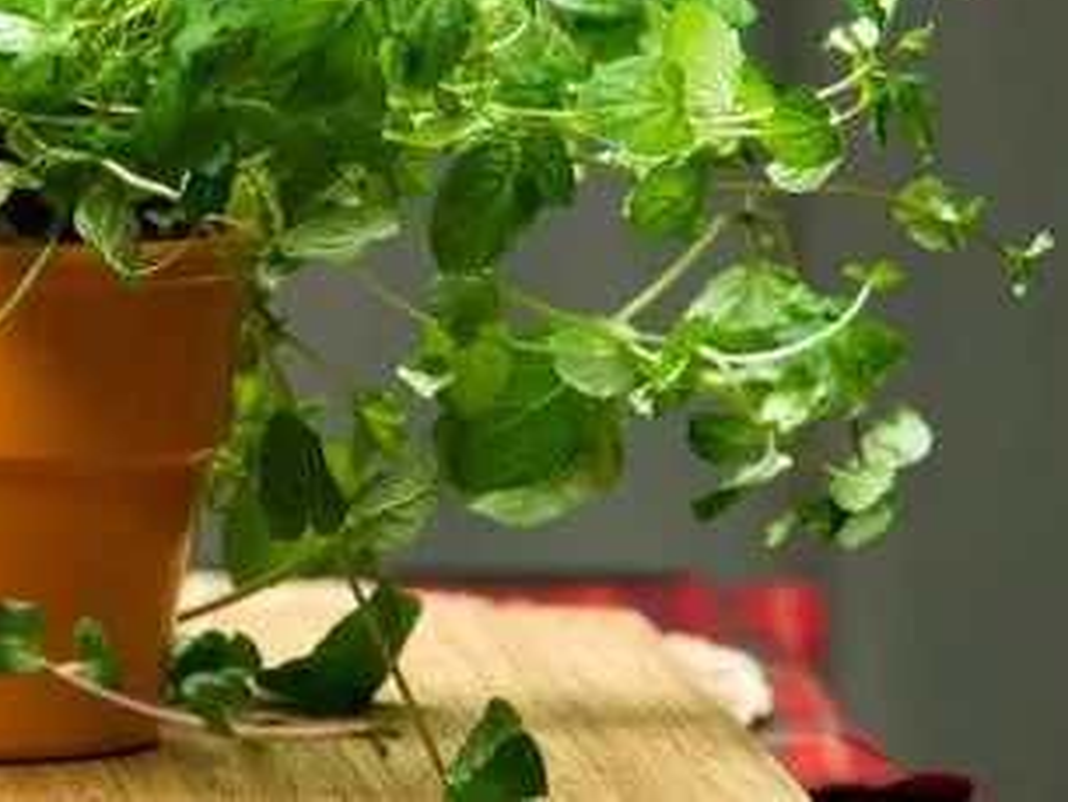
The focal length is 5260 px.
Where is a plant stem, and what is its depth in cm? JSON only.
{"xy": [124, 698], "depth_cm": 103.1}
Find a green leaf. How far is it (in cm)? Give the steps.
Location: (530, 446)
Endpoints: (439, 446), (618, 443)
Size in the image = √((618 − 439)² + (446 − 443)²) = 179 px
True size ≈ 4.0 cm
Depth = focal length × true size / size in the image = 5260 × 4.0 / 179 = 117.5 cm
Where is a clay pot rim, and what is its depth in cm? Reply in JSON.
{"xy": [22, 260], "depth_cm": 115.7}
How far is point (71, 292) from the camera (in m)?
1.164
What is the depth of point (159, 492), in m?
1.201
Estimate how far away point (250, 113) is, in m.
1.104
